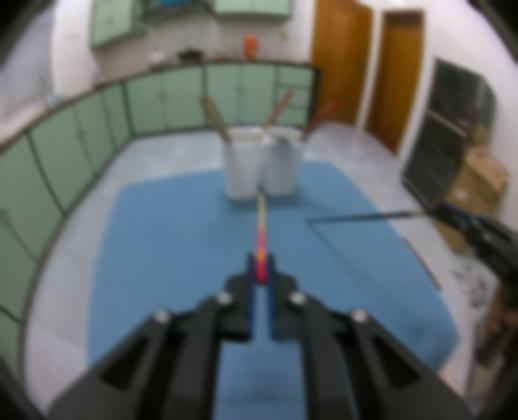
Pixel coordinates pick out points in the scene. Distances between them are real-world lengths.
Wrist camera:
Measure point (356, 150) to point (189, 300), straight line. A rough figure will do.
2151 millimeters
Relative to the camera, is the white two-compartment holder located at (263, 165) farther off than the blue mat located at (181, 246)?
Yep
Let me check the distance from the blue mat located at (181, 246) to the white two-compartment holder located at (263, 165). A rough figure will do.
197 millimeters
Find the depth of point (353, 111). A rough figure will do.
2525 millimeters
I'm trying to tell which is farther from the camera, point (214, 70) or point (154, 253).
Point (214, 70)
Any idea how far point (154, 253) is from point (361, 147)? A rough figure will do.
2314 millimeters
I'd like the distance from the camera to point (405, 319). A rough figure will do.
207 millimeters
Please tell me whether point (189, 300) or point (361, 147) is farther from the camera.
Point (361, 147)
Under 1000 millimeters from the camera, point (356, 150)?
Nope
